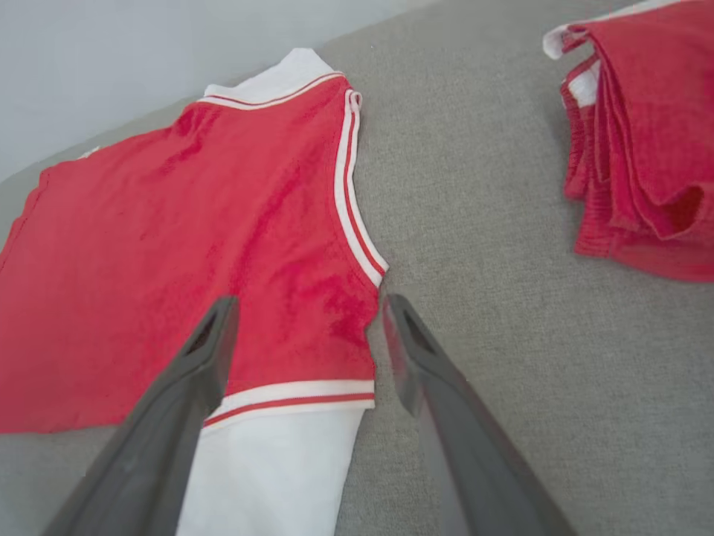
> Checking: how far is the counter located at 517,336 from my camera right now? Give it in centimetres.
Around 19.3 cm
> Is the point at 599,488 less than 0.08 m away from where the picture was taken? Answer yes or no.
No
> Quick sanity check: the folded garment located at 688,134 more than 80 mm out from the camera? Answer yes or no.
Yes
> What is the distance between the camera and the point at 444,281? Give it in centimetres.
Around 21.2 cm
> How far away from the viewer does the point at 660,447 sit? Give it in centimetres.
Around 16.4 cm
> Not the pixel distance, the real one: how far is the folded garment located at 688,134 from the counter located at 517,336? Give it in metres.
Around 0.113 m
